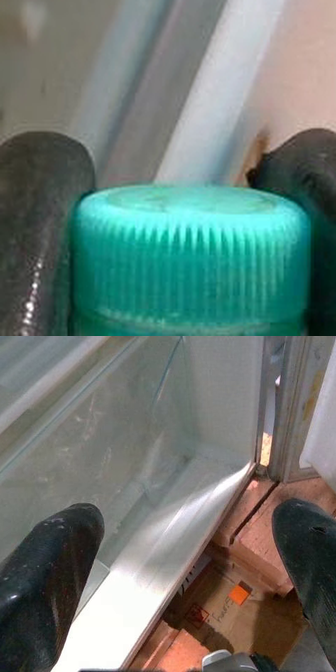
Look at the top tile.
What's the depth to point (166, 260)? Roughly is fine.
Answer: Roughly 8 centimetres.
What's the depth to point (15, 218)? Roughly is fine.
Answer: Roughly 7 centimetres.
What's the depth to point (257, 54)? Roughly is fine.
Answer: Roughly 11 centimetres.
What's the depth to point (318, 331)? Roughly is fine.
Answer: Roughly 8 centimetres.
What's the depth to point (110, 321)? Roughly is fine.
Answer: Roughly 8 centimetres.
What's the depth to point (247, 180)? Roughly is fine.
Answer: Roughly 10 centimetres.
